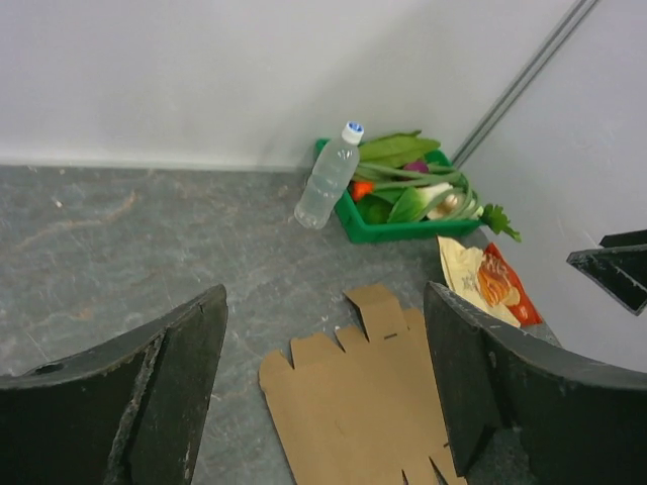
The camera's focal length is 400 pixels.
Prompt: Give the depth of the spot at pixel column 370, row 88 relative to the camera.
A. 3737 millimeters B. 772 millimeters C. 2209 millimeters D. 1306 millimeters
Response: B

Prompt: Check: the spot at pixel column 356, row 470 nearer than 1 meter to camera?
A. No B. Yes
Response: B

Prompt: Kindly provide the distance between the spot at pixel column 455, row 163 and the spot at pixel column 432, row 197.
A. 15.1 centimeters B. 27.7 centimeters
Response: B

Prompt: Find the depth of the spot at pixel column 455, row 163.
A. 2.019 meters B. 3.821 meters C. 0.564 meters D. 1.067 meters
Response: D

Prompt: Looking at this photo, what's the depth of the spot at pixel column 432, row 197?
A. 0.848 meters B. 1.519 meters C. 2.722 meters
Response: A

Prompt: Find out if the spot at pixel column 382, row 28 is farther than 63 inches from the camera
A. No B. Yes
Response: A

